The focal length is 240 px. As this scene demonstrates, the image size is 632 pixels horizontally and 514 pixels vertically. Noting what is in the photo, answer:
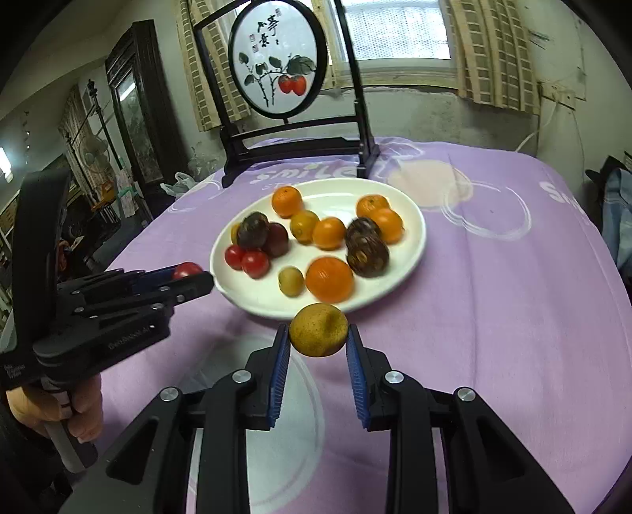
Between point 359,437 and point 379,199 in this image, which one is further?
point 379,199

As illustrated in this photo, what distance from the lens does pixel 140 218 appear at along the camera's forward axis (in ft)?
5.199

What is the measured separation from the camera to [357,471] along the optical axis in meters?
0.124

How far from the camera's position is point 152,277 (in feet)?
0.536

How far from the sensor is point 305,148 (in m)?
0.491

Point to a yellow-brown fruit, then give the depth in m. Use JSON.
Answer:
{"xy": [318, 329], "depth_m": 0.110}

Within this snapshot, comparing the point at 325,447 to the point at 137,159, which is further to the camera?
the point at 137,159

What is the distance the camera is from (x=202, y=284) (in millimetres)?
169

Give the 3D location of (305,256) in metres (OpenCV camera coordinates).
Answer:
(-0.014, -0.016, 0.284)

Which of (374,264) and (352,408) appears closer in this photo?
(352,408)

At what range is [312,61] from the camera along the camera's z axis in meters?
0.307

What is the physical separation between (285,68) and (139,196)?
171.7 centimetres

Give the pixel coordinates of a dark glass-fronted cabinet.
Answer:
[134,103]

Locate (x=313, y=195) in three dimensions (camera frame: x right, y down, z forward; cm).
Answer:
(-0.6, -11.6, 36.6)

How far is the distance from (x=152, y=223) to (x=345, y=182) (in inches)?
17.91

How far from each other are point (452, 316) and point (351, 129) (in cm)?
104.9

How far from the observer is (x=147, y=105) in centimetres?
95.8

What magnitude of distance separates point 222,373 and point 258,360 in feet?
0.469

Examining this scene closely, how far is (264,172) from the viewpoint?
53.7 centimetres

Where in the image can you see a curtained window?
(395, 31)
